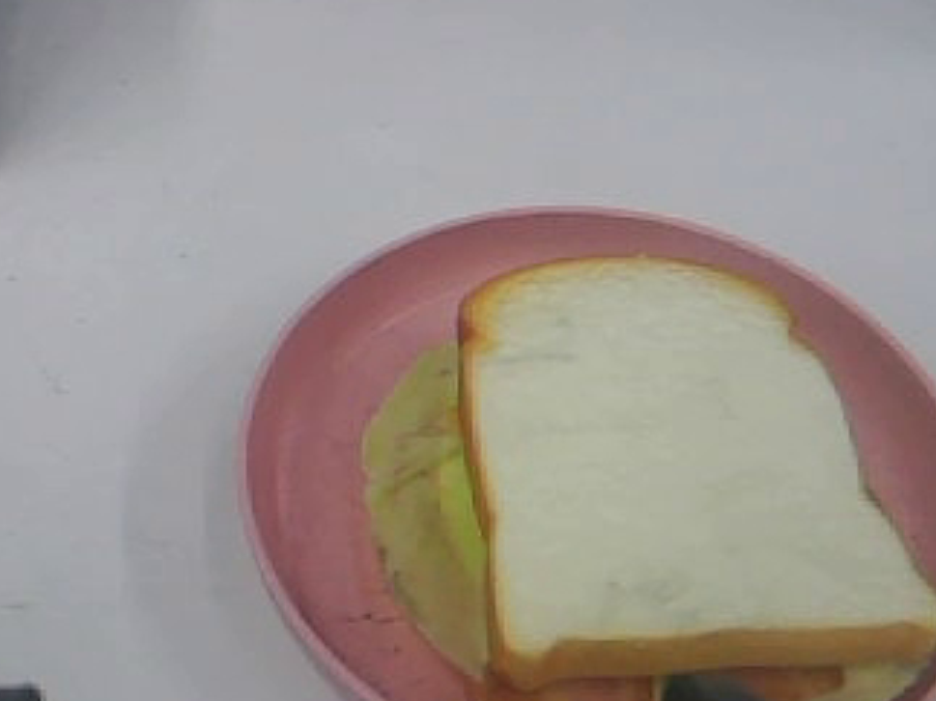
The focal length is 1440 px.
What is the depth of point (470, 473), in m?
0.380
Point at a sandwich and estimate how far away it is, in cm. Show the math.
Location: (667, 499)
Edge pixels: (423, 634), (843, 419)
Apparent size = √((843 − 423)² + (634 − 419)²) = 472 px
Real size ≈ 12.7 cm
Depth = focal length × real size / apparent size = 1440 × 12.7 / 472 = 38.7 cm
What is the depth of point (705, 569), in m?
0.358
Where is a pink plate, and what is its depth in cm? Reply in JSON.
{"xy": [323, 392], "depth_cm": 44.5}
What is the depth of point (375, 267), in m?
0.456
